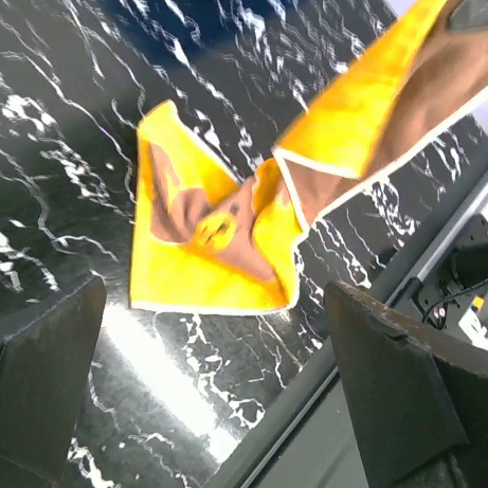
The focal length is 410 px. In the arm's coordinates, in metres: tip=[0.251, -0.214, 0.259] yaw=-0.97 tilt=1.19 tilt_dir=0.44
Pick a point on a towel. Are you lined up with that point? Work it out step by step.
Towel: pixel (215, 241)
Going straight down, the gripper lands at: (107, 333)
Error right in the image: about 0.094 m
Error up in the image: about 0.092 m
Image right, in the arm's axes = (cos(yaw), sin(yaw)) = (cos(-0.97), sin(-0.97)) = (0.565, -0.825)
Image up, in the arm's axes = (-sin(yaw), cos(yaw)) = (0.825, 0.565)
Move = error right * image right + error up * image up = 0.094 * (0.565, -0.825) + 0.092 * (0.825, 0.565) = (0.129, -0.026) m
Target = tip + move = (0.251, -0.214) + (0.129, -0.026) = (0.380, -0.240) m
Length of the move = sqrt(0.129^2 + (-0.026)^2) = 0.132 m
Lined up (within 0.02 m)? 0.132 >= 0.02, so no
